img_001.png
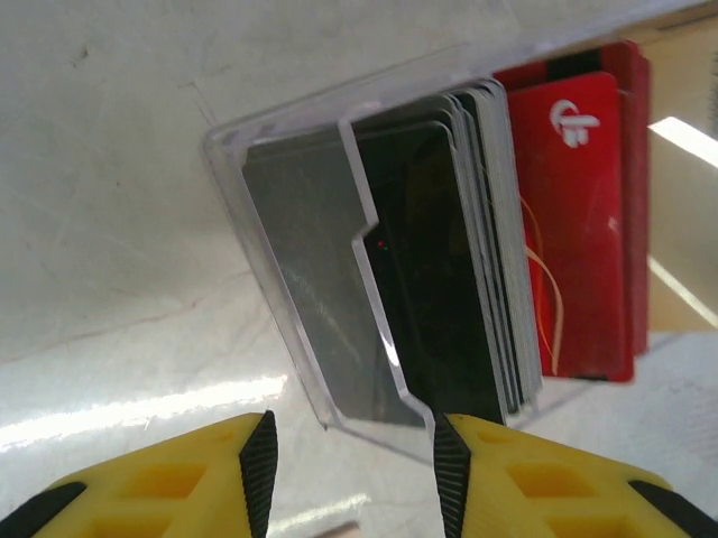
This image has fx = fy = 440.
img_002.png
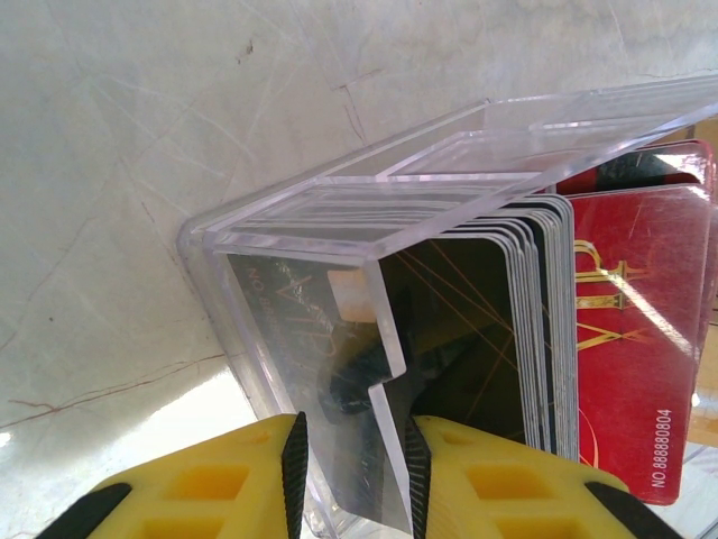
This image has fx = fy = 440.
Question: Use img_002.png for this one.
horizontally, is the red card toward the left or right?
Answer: Right

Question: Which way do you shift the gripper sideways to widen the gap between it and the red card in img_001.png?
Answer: Left

